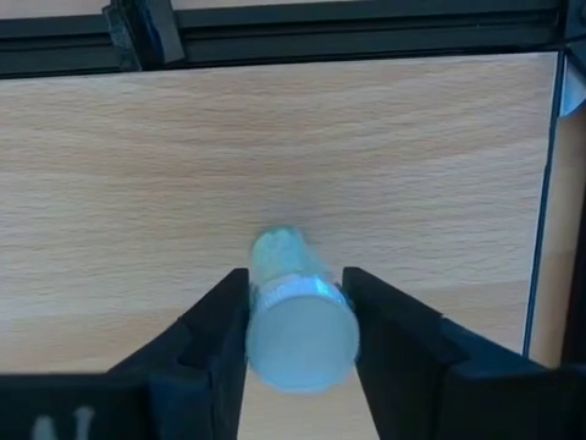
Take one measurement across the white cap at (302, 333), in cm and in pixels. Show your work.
Physical size ≈ 2.6 cm
Edges: (302, 276), (302, 391)
Apparent size = 391 − 276 = 115 px
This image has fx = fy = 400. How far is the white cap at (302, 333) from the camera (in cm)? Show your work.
Distance from the camera = focal length × physical size ÷ apparent size = 400 × 2.6 ÷ 115 = 9.0 cm
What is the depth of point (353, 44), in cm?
15.2
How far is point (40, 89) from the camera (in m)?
0.128
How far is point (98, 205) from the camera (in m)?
0.138
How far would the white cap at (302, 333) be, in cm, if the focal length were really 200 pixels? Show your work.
Distance from the camera = focal length × physical size ÷ apparent size = 200 × 2.6 ÷ 115 = 4.5 cm
